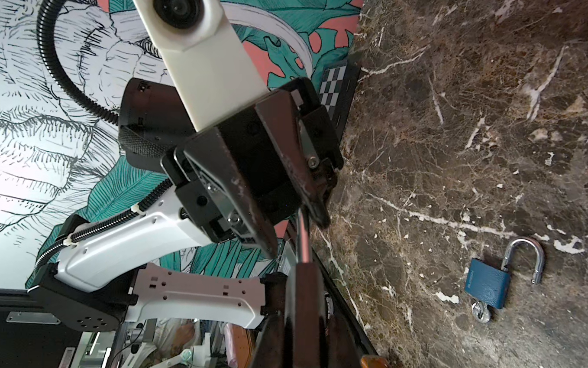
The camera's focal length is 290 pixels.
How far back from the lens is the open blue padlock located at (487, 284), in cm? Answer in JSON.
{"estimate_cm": 29.4}
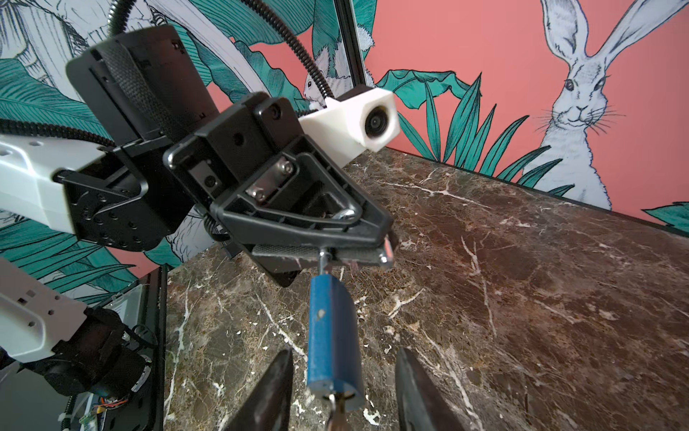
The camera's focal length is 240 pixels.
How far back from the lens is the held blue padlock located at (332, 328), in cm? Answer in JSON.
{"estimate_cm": 8.0}
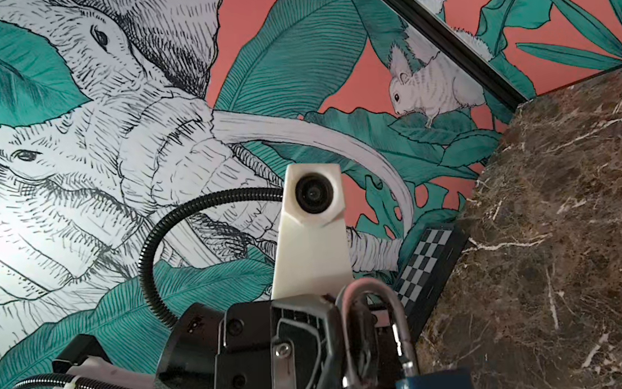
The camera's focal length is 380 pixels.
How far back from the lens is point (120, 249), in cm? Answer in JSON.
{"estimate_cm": 74.8}
